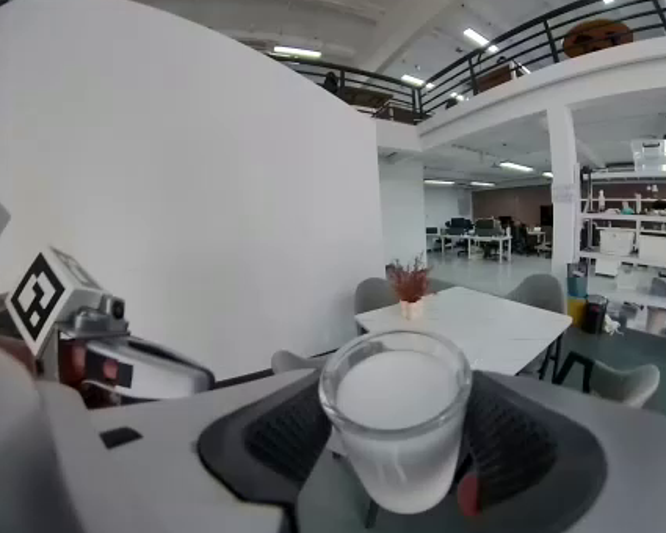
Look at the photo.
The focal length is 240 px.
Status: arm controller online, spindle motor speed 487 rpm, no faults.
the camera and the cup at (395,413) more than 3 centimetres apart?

Yes.

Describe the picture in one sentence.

A wide-angle gripper view of a glass with whitish contents held between dark jaws, with a white table, grey chairs and a reddish plant in an open office behind it.

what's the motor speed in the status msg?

487 rpm

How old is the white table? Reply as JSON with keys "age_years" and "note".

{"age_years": null, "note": "can't tell from the photo"}

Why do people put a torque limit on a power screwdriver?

It stops the screw from being overtightened, which could strip the threads or damage the part.

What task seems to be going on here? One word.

Grasping

